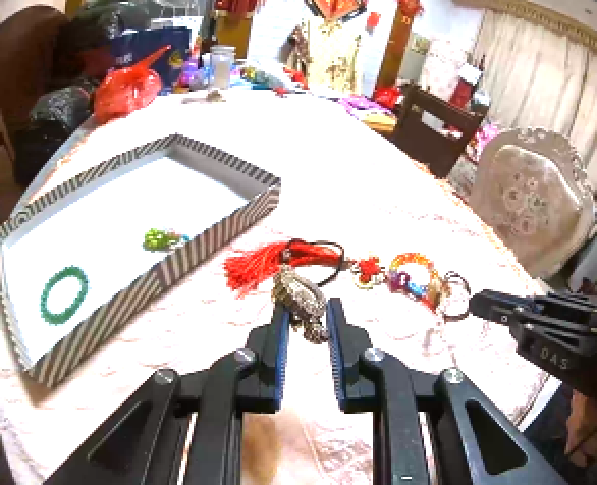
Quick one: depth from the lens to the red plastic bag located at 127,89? 20.0 inches
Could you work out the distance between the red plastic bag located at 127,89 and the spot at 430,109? 44.7 inches
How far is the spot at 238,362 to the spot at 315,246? 8.2 inches
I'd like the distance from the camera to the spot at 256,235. 11.3 inches
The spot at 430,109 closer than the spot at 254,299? No
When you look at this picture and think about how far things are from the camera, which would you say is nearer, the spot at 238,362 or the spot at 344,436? The spot at 238,362
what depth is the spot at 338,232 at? 12.2 inches
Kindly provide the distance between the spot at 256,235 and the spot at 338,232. 3.8 inches
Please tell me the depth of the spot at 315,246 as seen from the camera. 10.9 inches
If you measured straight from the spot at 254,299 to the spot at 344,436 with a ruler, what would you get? 5.4 inches
